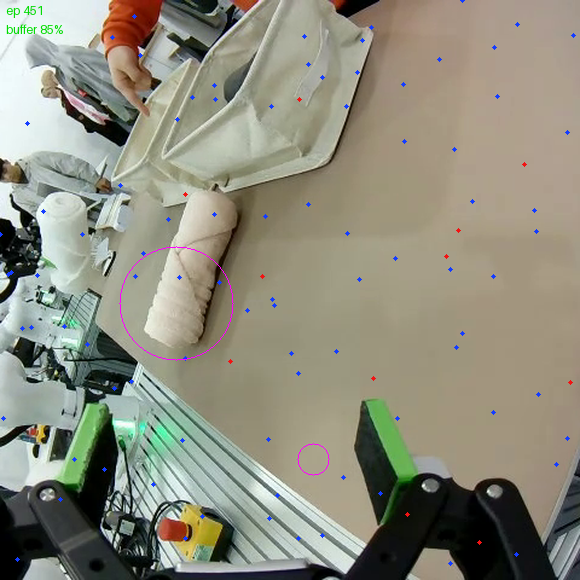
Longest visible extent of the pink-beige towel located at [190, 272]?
Around 21.5 cm
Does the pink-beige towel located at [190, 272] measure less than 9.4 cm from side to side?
Yes
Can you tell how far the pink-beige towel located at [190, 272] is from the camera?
Around 56.9 cm
